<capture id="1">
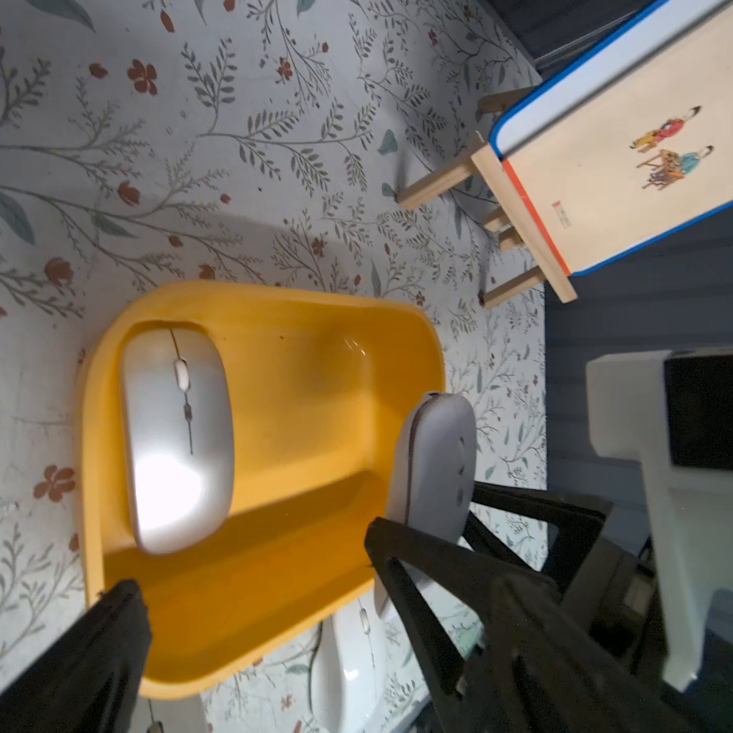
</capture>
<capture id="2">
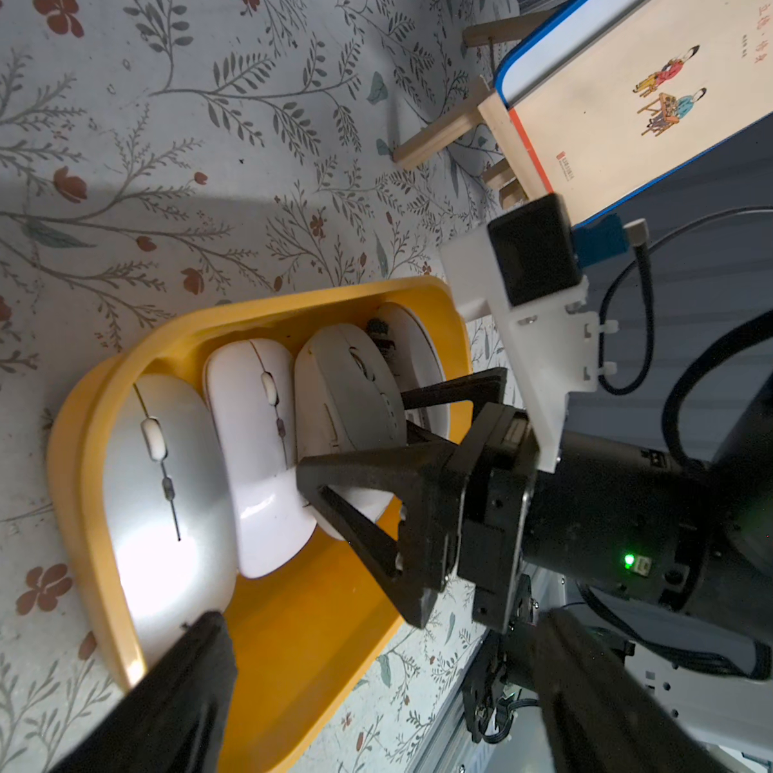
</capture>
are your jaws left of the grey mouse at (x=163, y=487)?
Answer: Nope.
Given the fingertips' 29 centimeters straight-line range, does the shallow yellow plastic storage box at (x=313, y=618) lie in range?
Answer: Yep.
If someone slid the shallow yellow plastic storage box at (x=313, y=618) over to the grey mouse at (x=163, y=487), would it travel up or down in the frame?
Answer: Up.
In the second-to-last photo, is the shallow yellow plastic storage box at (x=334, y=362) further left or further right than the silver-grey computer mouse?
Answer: Right.
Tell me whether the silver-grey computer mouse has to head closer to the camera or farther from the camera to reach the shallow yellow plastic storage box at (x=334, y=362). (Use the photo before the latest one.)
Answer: Farther.
